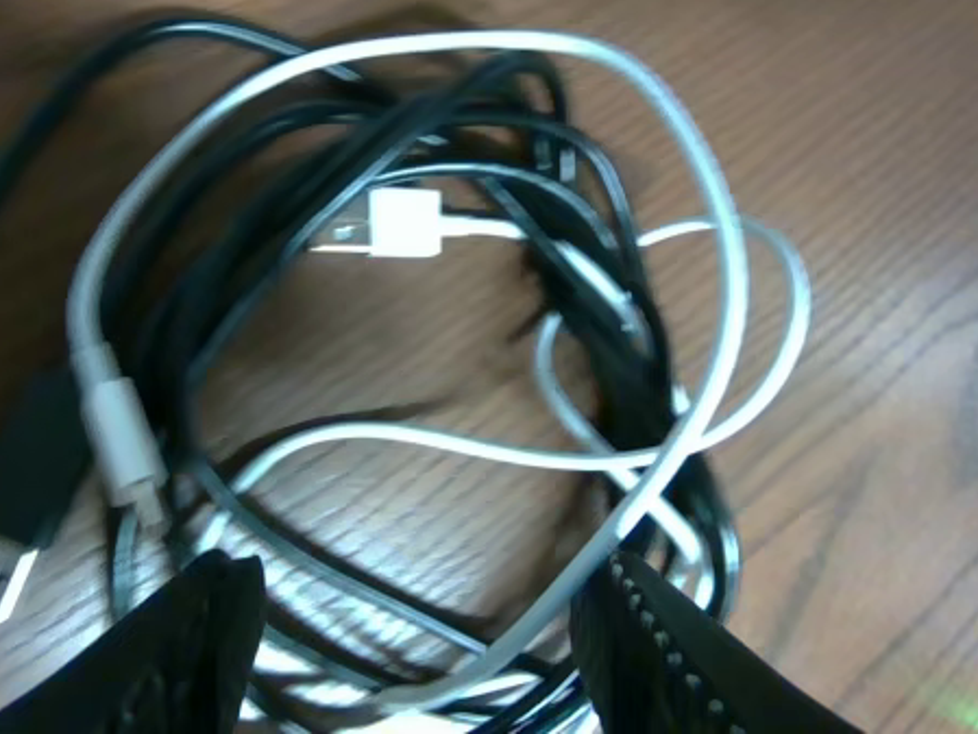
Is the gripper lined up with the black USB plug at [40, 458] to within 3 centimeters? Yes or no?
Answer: no
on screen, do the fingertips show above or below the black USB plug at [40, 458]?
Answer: below
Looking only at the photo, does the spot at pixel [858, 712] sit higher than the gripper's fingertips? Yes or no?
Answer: no
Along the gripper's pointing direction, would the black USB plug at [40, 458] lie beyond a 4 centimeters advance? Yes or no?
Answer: no
